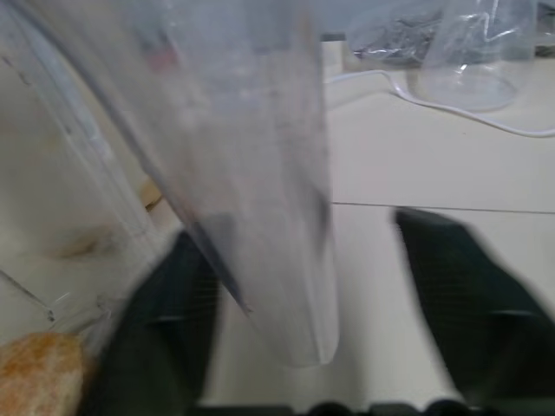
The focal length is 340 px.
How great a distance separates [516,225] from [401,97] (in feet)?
0.66

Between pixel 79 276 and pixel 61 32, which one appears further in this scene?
pixel 79 276

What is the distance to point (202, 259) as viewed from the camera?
0.07 m

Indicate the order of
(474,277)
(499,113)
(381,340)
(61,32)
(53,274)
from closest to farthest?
1. (474,277)
2. (61,32)
3. (381,340)
4. (53,274)
5. (499,113)

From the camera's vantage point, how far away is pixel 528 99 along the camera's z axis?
0.34 meters

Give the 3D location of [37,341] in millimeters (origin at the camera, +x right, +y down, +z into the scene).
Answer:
(-100, 56, 142)

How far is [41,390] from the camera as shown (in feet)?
0.42

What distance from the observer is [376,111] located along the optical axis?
0.35 meters

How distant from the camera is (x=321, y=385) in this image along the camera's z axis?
0.15 meters

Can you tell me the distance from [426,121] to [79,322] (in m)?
0.32

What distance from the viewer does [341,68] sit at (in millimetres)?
438

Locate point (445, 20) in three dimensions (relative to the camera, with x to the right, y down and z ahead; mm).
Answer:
(160, -177, 322)

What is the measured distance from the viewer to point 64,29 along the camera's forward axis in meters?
0.10

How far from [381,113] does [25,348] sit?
33.2 centimetres

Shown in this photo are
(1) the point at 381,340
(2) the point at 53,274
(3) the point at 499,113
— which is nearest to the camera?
(1) the point at 381,340

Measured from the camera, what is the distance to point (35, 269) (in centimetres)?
23.3

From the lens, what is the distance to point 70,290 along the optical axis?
0.21m

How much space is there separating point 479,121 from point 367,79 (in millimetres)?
146

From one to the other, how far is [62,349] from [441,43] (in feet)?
1.27

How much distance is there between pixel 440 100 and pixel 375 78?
9.3cm

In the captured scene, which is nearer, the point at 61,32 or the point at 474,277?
the point at 474,277

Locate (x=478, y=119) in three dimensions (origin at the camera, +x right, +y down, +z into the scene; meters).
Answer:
(0.191, -0.083, 0.323)

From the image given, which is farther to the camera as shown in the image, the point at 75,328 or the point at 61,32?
the point at 75,328
